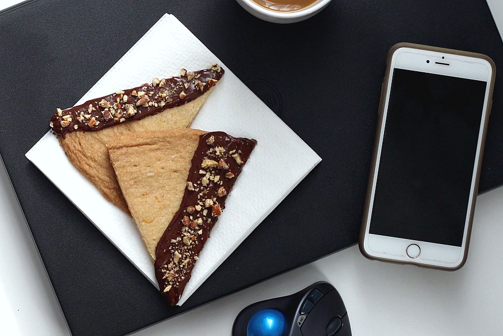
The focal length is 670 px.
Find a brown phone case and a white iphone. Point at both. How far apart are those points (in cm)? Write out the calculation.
Brown phone case: pixel (376, 145), depth ≈ 49.3 cm
White iphone: pixel (426, 156), depth ≈ 49.5 cm
Offset in the image plane ≈ 3.8 cm
Depth offset = 49.5 - 49.3 = 0.2 cm
Total distance = sqrt(offset in the image plane^2 + depth offset^2) = sqrt(3.8^2 + 0.2^2) = 3.8 cm
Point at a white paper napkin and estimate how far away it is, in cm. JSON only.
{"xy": [214, 115], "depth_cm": 48.9}
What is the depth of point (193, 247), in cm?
48.0
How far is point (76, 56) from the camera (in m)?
0.490
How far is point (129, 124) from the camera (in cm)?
48.2
